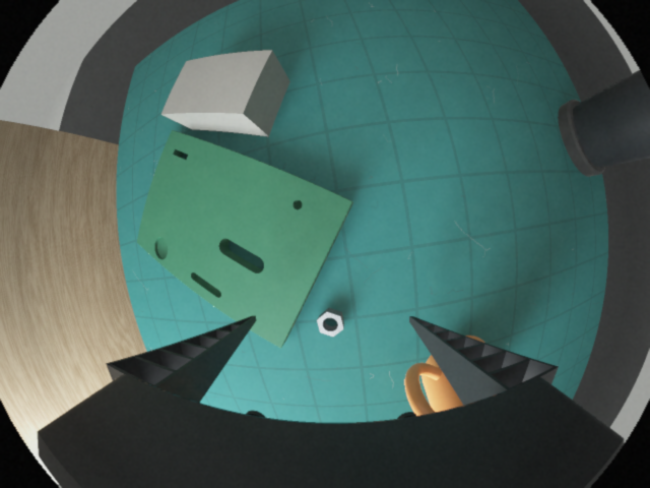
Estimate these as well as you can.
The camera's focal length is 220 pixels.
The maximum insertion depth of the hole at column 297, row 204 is 5 mm.
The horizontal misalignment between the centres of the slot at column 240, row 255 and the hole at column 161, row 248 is 101 mm.
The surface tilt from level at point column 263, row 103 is 90°.
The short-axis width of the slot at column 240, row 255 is 14 mm.
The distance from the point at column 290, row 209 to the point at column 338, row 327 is 97 mm.
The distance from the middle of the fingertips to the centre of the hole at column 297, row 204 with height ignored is 85 mm.
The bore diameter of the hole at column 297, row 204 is 7 mm.
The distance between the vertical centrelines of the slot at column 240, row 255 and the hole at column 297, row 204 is 62 mm.
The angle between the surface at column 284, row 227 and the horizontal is 0°.
